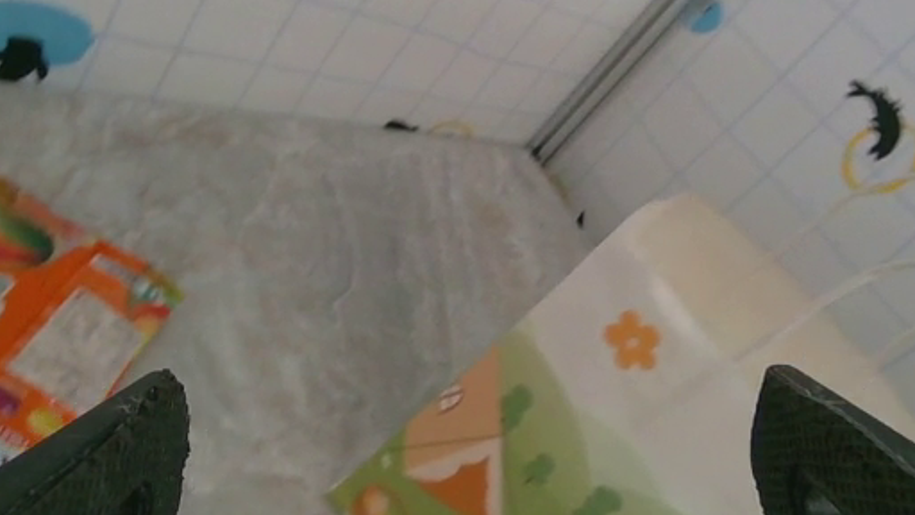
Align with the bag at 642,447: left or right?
right

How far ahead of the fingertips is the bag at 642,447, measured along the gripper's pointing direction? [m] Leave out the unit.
0.135

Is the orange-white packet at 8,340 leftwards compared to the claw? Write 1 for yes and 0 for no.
1

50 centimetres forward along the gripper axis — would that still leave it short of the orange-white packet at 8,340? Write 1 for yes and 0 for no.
0

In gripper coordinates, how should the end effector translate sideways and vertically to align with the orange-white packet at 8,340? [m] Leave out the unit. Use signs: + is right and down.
-0.238, 0.175

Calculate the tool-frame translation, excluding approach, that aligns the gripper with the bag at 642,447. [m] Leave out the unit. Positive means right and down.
0.074, 0.167

